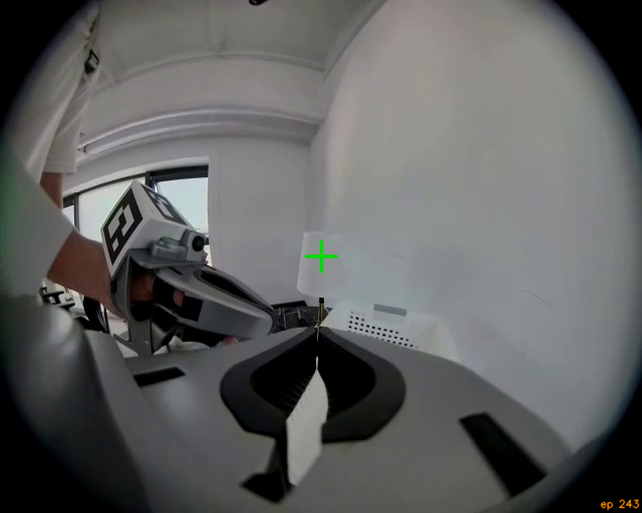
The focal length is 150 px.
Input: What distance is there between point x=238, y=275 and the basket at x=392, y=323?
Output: 171.3 centimetres.
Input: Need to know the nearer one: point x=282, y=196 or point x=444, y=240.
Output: Point x=444, y=240.
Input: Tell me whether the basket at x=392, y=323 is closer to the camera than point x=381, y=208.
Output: Yes.
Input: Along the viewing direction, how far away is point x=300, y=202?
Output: 167.3 centimetres.
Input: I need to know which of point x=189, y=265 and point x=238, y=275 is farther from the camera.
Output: Point x=238, y=275.
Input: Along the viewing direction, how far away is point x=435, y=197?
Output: 38.6 centimetres.
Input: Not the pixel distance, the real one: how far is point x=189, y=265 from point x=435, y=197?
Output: 58.5 centimetres.
